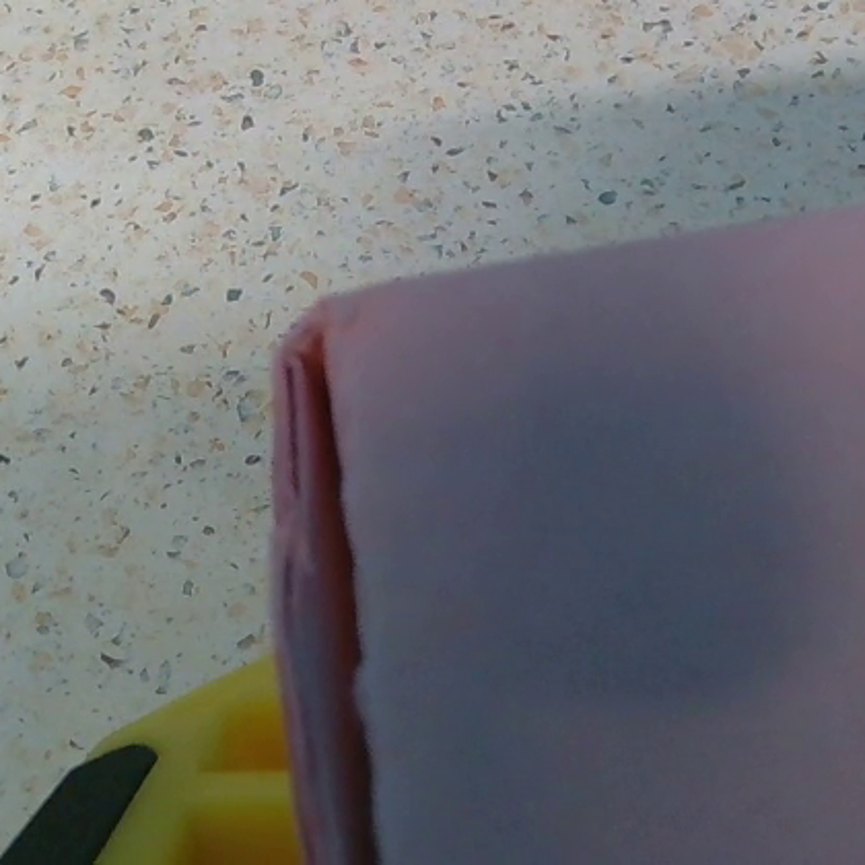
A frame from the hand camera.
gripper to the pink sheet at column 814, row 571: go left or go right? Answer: Right.
